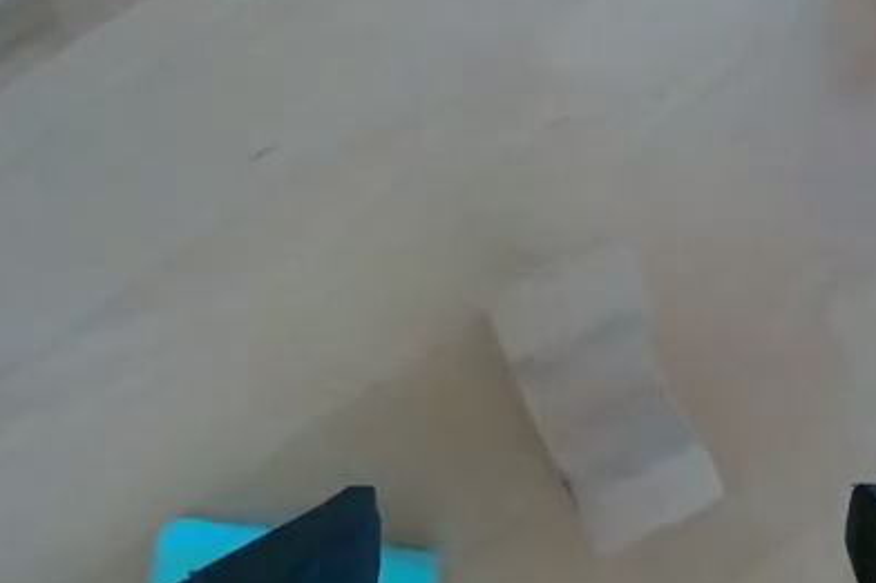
If a crop mistakenly cut the pale arched wood block @ (x=606, y=423) out of the photo, which half was removed, right or left?
Answer: right
Does a leftward nudge carry the pale arched wood block @ (x=606, y=423) away from the centre or toward the centre of the image?
Answer: toward the centre
